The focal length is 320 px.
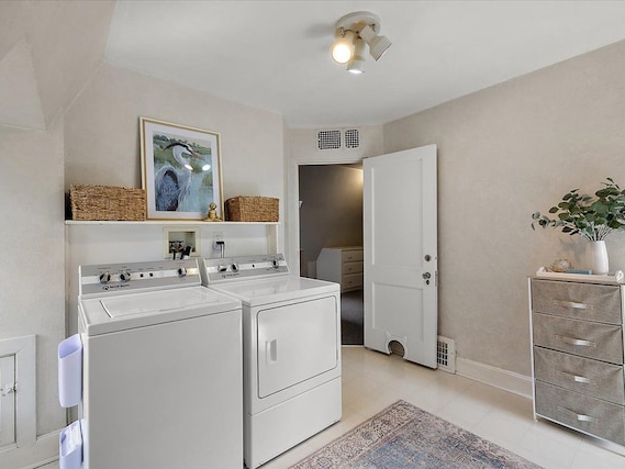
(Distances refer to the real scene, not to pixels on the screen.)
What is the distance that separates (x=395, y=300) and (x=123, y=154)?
8.38ft

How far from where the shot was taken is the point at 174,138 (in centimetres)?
223

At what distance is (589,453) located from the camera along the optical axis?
1781 millimetres

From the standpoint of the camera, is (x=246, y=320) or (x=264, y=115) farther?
(x=264, y=115)

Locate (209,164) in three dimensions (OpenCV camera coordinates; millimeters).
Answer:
(-785, -532, 2388)

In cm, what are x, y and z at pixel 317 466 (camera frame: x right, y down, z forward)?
(3, 124, 170)

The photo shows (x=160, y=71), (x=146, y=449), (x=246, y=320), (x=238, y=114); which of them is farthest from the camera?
(x=238, y=114)

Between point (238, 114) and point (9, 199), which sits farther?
point (238, 114)

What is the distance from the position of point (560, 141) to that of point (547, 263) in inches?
32.7

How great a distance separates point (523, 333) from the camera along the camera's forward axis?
7.78ft

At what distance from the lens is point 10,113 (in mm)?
1441

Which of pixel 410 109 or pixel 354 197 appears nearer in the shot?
pixel 410 109

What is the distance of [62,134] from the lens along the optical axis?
171cm

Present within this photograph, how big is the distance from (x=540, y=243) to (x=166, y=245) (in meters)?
2.62

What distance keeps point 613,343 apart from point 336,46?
2.17 metres

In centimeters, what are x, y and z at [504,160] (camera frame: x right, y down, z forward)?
(146, -56, 245)

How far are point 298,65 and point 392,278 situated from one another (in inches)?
79.8

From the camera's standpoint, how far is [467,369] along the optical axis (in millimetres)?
2686

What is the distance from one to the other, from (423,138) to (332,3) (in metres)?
1.73

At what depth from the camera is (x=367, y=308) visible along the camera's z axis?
331cm

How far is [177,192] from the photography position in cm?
221

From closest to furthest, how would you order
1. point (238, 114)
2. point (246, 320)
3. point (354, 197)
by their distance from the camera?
point (246, 320)
point (238, 114)
point (354, 197)

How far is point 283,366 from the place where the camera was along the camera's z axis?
5.88 ft
